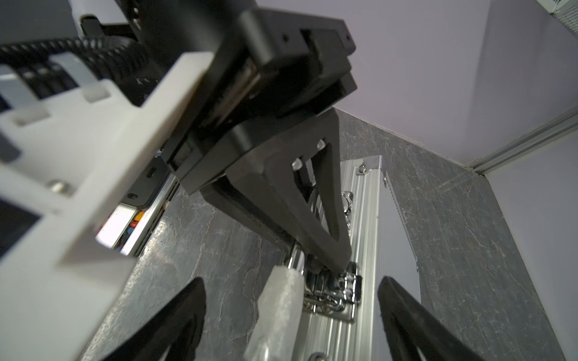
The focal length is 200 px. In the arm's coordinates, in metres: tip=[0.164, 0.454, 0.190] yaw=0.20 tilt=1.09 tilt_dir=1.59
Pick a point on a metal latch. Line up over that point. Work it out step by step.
Metal latch: at (332, 298)
Spot straight below the gripper: (291, 291)
Error right in the image ≈ 0.026 m
Error up in the image ≈ -0.001 m
Image right, in the arm's axes = (cos(yaw), sin(yaw)) = (cos(0.20), sin(0.20)) = (0.980, 0.199)
Image up, in the arm's axes = (-sin(yaw), cos(yaw)) = (-0.199, 0.980)
Move = error right × image right + error up × image up = 0.026 × (0.980, 0.199) + (-0.001) × (-0.199, 0.980) = (0.026, 0.004) m
Goal = tip + move = (0.164, 0.454) + (0.026, 0.004) = (0.190, 0.458) m
Distance to move = √(0.026² + 0.004²) = 0.026 m
Lined up to begin with (within 0.02 m)? 0.026 ≥ 0.02, so no
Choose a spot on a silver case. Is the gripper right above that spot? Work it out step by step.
Silver case: at (340, 340)
Spot straight below the gripper: (291, 291)
Error right in the image ≈ 0.030 m
Error up in the image ≈ -0.017 m
Image right, in the arm's axes = (cos(yaw), sin(yaw)) = (cos(0.20), sin(0.20)) = (0.980, 0.199)
Image up, in the arm's axes = (-sin(yaw), cos(yaw)) = (-0.199, 0.980)
Move = error right × image right + error up × image up = 0.030 × (0.980, 0.199) + (-0.017) × (-0.199, 0.980) = (0.033, -0.011) m
Goal = tip + move = (0.164, 0.454) + (0.033, -0.011) = (0.197, 0.443) m
Distance to move = √(0.033² + (-0.011)²) = 0.035 m
Lined up (within 0.02 m)? 0.035 ≥ 0.02, so no
